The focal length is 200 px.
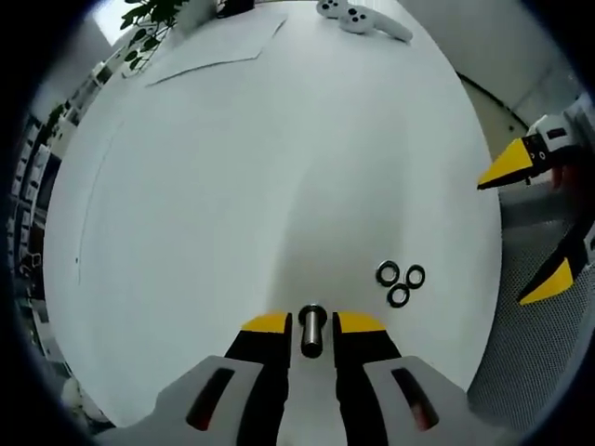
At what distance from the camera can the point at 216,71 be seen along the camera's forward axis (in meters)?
0.191

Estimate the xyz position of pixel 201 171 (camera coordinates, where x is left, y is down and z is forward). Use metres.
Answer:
(0.100, -0.051, 0.159)

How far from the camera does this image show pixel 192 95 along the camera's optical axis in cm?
18.2

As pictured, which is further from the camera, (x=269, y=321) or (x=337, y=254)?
(x=337, y=254)

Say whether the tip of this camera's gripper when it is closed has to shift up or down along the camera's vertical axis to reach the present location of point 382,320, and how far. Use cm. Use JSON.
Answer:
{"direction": "down", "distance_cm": 2.1}

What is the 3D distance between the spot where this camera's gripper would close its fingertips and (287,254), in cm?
3.8

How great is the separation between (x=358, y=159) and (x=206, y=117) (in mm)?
167

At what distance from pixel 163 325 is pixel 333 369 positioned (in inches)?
6.37

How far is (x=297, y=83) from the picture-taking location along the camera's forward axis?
0.576 feet

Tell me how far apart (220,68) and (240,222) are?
0.782 feet

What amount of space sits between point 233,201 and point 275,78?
155mm

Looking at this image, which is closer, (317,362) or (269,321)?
(269,321)

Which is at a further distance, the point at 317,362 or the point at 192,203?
the point at 192,203

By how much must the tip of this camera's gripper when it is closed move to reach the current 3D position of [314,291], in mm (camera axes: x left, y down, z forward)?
(-7, -4, 14)

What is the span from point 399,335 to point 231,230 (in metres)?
0.159

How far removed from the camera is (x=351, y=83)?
0.572ft

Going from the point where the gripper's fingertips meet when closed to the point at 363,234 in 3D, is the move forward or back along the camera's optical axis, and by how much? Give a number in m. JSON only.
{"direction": "forward", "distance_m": 0.020}

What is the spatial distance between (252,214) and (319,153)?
0.074 meters

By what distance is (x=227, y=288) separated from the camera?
0.140 metres

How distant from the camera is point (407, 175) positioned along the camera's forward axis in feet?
0.499

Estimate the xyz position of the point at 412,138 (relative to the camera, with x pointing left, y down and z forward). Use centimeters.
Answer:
(-10.1, -8.5, 15.9)

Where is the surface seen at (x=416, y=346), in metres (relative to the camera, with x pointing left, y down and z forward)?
(-0.090, 0.101, 0.126)

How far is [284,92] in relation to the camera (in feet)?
0.567

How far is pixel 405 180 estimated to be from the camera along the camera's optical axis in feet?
0.495

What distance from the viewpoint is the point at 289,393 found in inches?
4.80
